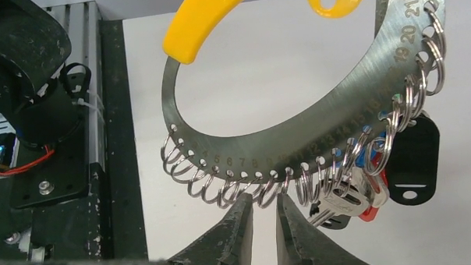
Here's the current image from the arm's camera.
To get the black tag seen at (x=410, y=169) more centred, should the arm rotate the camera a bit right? yes
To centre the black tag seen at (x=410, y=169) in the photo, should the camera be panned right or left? right
